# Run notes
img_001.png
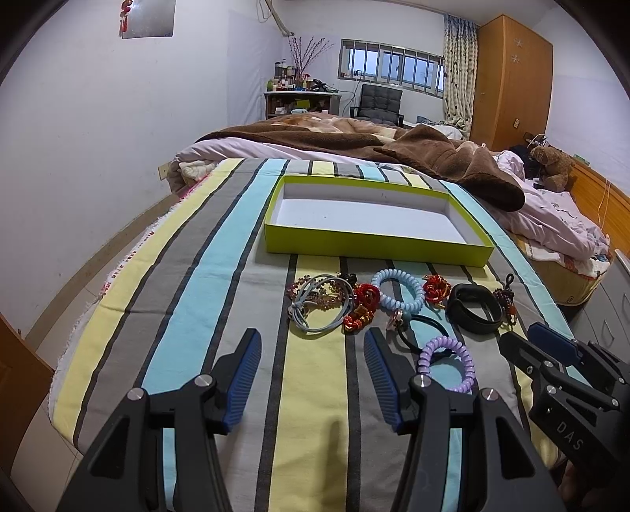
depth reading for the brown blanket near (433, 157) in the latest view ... 682 mm
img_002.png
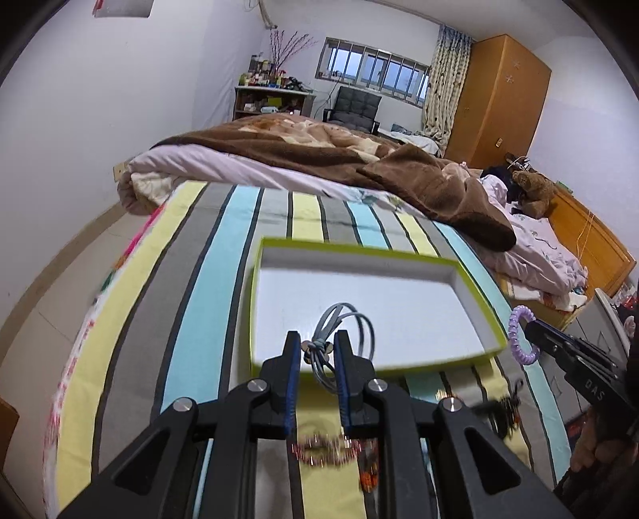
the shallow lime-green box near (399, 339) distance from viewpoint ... 236 mm
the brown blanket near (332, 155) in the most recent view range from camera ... 739 mm
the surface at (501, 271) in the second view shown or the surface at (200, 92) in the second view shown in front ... The surface at (501, 271) in the second view shown
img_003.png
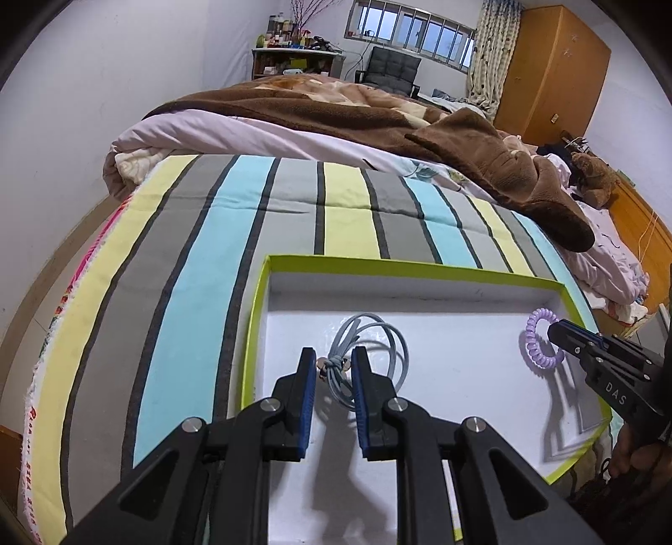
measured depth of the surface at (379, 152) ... 420 mm
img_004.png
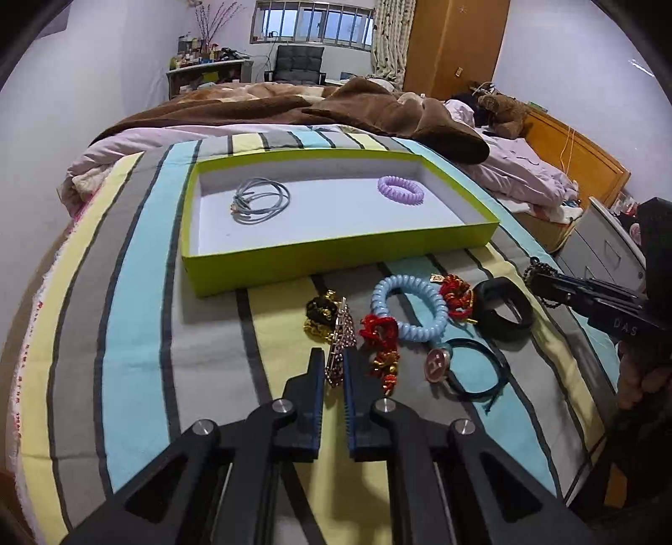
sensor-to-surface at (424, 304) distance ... 174 mm
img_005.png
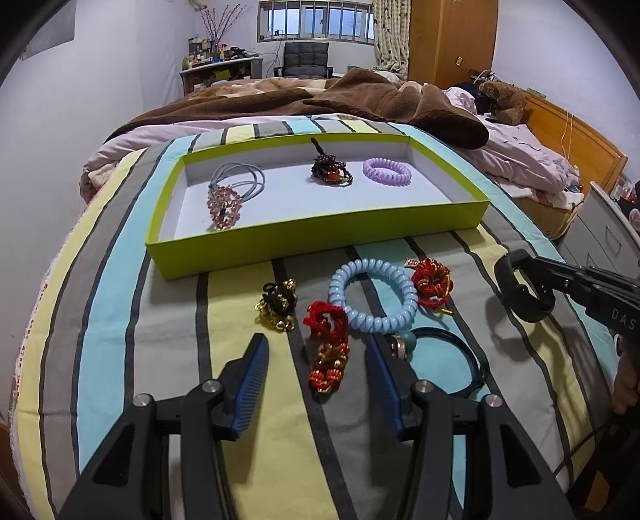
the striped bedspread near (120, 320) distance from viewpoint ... 124 mm
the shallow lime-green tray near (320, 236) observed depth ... 159 mm
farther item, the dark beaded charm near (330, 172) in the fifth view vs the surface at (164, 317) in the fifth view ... The dark beaded charm near (330, 172) in the fifth view
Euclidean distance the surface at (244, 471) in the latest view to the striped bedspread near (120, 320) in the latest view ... 122 mm
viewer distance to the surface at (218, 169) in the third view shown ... 242 mm
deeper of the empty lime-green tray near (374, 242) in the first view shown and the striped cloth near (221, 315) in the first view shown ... The empty lime-green tray
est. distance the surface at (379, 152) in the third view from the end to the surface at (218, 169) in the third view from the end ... 300 mm
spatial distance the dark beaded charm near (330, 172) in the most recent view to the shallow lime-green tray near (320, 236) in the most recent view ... 98 mm
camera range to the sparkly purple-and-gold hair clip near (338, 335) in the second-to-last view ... 131 mm
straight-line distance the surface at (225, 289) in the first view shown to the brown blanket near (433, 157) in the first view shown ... 791 mm
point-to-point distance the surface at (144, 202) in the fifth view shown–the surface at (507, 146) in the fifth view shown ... 919 mm
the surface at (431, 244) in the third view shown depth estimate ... 223 mm
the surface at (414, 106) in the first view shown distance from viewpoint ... 2042 mm
